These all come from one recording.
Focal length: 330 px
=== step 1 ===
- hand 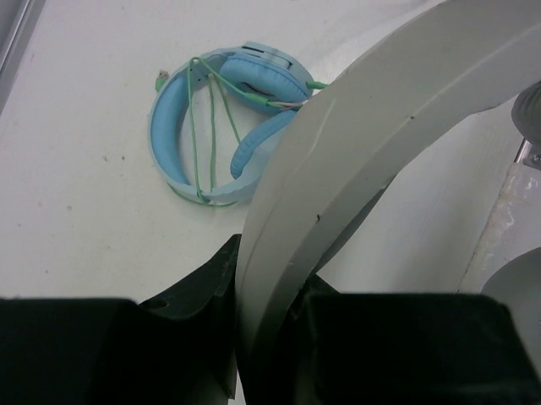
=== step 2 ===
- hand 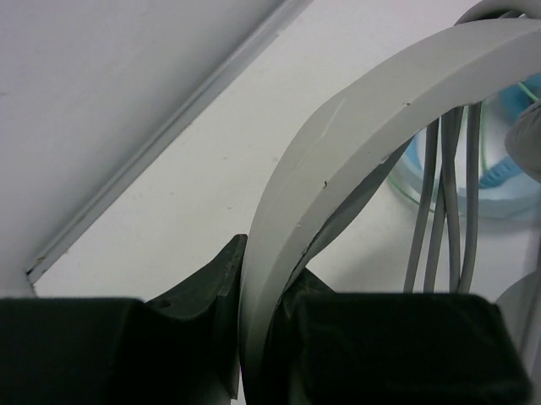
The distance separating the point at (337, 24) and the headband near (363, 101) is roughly 49.3 cm.
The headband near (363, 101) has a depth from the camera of 8.4 cm.
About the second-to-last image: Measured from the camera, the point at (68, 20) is 48.4 cm away.
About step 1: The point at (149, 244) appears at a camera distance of 46.2 cm.
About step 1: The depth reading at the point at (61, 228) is 47.5 cm.
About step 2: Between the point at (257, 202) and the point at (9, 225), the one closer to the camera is the point at (257, 202).
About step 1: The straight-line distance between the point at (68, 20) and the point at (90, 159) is 21.2 cm.
